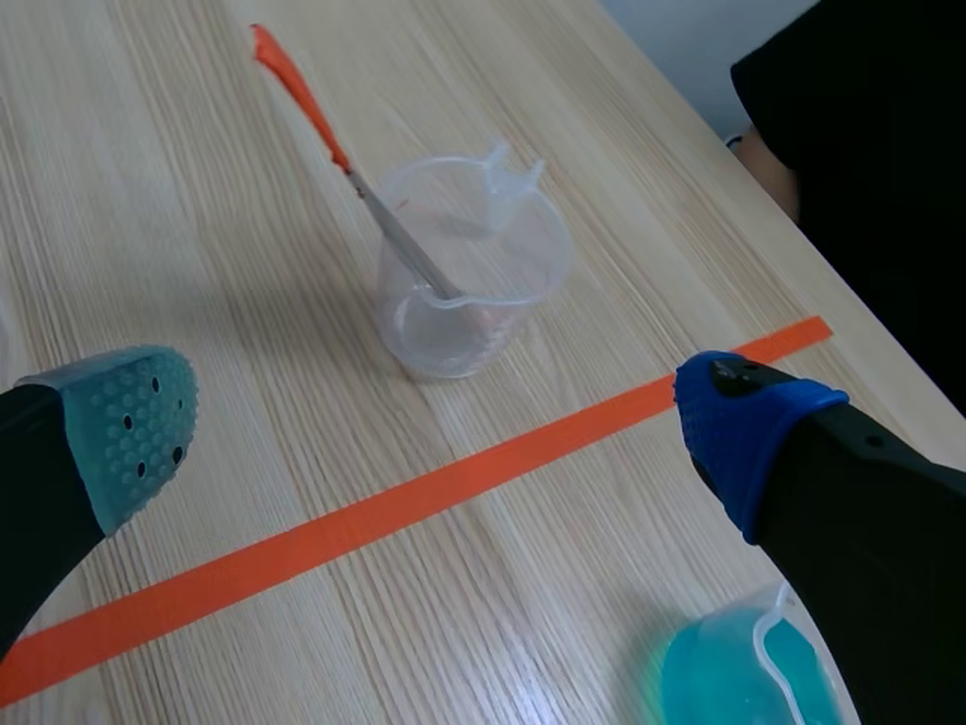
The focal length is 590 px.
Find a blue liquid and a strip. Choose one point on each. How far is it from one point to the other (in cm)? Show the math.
Blue liquid: at (716, 683), depth ≈ 23.5 cm
Strip: at (52, 656), depth ≈ 21.6 cm
Difference in the image plane ≈ 25.4 cm
Depth difference = 23.5 − 21.6 = 1.9 cm
Distance = √(difference in the image plane² + depth difference²) = √(25.4² + 1.9²) = 25.5 cm
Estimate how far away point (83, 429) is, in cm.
8.2
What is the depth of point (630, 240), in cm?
44.4
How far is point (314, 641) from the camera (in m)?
0.244
